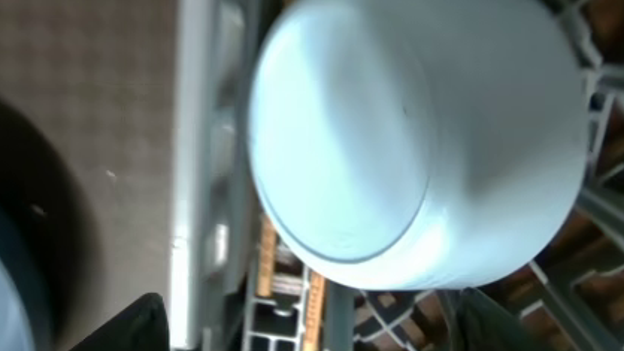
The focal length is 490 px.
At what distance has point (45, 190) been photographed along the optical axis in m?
0.269

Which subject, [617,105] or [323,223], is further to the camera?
[617,105]

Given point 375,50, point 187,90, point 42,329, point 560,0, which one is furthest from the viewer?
point 42,329

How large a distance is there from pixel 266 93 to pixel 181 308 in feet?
0.277

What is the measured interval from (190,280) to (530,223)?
11.6cm

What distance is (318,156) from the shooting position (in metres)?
0.153

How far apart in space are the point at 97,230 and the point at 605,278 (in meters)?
0.269

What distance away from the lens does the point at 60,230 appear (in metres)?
0.275

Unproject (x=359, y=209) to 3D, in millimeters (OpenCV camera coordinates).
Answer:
(14, 10, 145)

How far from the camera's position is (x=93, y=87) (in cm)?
25.2

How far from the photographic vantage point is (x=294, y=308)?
25.2 centimetres

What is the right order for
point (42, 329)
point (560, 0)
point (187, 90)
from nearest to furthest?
point (187, 90) → point (560, 0) → point (42, 329)

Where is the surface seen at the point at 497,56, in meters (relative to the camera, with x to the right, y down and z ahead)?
(0.052, -0.034, 0.136)

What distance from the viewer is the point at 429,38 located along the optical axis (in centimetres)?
13.0

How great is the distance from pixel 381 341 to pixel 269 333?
6.0 centimetres

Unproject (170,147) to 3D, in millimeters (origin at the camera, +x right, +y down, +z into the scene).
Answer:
(-75, -15, 256)

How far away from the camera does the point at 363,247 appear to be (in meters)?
0.147

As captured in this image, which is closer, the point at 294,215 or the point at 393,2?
the point at 393,2

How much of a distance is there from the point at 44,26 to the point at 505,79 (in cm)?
22.9

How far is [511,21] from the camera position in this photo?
14.1 cm

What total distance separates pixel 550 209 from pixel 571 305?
11.5 cm

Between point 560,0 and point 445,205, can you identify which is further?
point 560,0

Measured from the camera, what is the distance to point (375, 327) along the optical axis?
0.261 m
